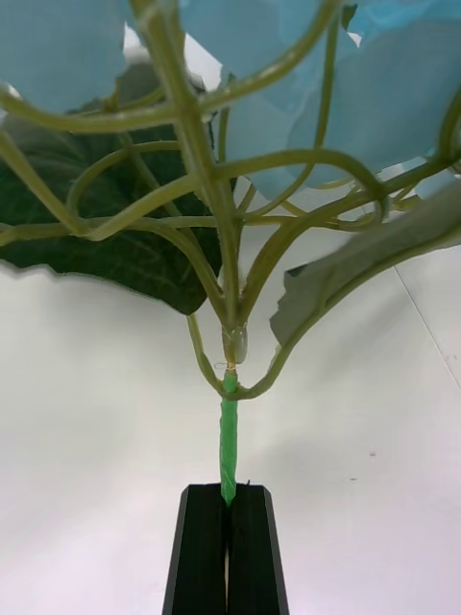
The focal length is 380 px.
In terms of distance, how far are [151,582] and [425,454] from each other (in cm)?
12.0

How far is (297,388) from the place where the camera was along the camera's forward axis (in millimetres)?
140

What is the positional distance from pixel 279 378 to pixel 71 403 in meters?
0.077

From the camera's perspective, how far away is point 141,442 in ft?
0.462

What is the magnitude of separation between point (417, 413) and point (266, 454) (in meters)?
0.060

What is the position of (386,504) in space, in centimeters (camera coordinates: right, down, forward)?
(6.3, 7.8, 14.8)

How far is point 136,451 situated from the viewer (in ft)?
0.464

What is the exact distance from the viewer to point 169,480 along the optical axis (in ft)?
0.470

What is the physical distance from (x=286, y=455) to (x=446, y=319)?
78 millimetres

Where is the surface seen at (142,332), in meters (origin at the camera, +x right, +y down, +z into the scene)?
(-0.031, 0.009, 0.135)

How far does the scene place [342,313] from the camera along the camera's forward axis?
0.137 metres

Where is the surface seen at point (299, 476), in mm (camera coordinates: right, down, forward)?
(27, 65, 145)

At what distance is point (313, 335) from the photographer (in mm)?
138

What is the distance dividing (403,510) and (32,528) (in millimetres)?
146

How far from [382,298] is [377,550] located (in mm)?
102

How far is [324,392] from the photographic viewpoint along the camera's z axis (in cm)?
14.1

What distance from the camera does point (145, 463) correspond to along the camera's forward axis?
14.2 cm

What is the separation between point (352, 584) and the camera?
0.152 meters
